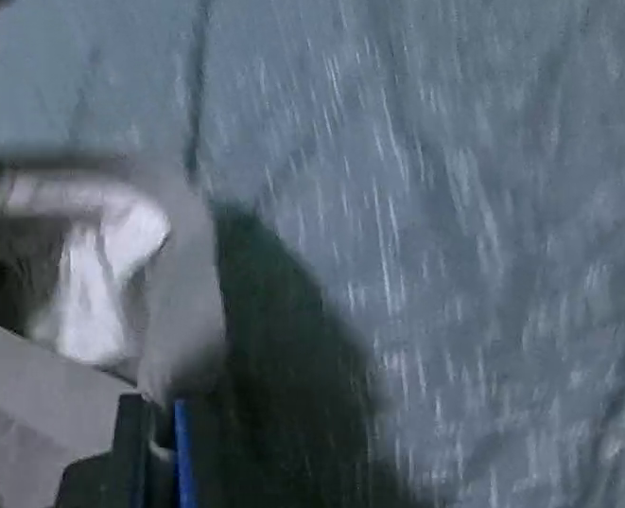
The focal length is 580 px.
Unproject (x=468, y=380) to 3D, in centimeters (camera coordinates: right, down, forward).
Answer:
(4.7, 3.6, 16.6)

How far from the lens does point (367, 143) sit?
9.25 inches

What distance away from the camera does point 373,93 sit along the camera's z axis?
248 millimetres

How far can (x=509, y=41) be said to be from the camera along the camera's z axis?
224mm

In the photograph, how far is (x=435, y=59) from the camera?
0.240 metres

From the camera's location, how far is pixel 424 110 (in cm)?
22.9

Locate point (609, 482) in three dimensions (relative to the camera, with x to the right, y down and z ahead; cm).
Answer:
(8.3, 5.7, 13.2)

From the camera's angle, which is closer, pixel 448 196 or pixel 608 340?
pixel 608 340

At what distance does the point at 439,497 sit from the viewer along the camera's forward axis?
0.151 metres

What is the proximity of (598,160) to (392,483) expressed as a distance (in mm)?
122

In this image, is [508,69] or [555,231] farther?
[508,69]

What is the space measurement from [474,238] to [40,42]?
0.534m

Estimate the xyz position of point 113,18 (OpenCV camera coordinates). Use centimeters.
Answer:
(-16.8, -21.4, 46.9)

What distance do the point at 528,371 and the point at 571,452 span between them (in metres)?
0.028

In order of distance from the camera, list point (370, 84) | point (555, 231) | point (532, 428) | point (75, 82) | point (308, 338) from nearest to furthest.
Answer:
point (532, 428)
point (555, 231)
point (308, 338)
point (370, 84)
point (75, 82)

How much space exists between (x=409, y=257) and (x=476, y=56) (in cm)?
9.6

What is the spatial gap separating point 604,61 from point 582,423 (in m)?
0.132

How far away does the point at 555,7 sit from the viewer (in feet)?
0.720

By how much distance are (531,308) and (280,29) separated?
0.219 m

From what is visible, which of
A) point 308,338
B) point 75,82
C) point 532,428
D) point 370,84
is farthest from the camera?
point 75,82

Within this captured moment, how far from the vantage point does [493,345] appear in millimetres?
168

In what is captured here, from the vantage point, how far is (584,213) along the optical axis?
17.3 cm

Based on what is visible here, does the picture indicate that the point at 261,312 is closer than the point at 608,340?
No
